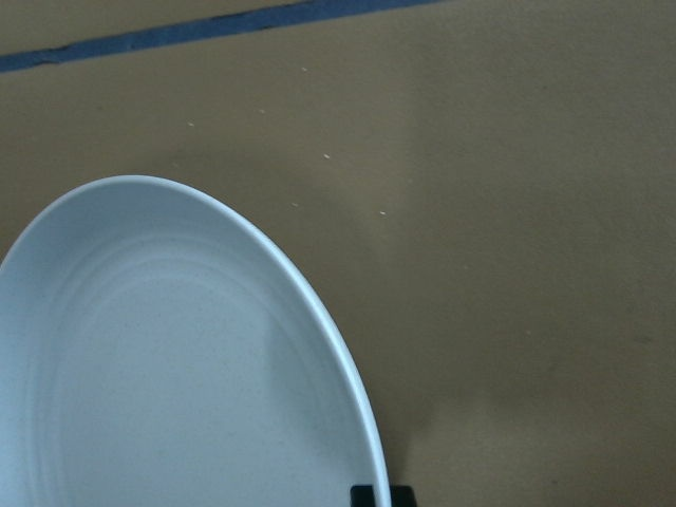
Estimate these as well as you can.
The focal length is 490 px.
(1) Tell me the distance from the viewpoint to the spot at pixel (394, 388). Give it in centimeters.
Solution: 19.2 cm
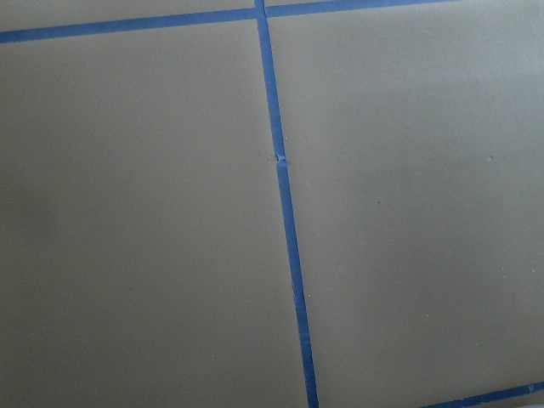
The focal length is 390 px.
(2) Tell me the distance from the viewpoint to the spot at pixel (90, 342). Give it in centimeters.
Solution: 34.5 cm
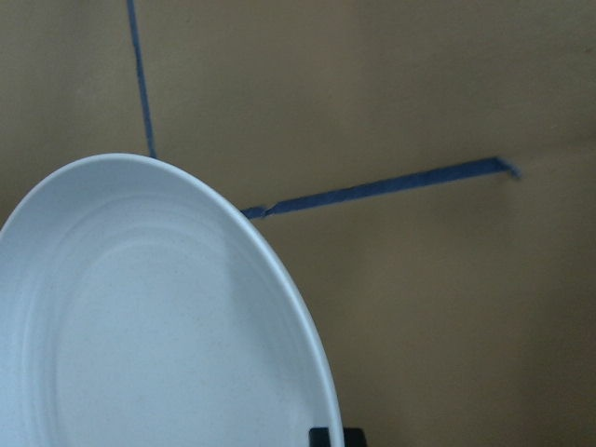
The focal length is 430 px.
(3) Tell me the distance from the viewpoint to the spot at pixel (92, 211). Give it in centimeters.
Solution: 19.9 cm
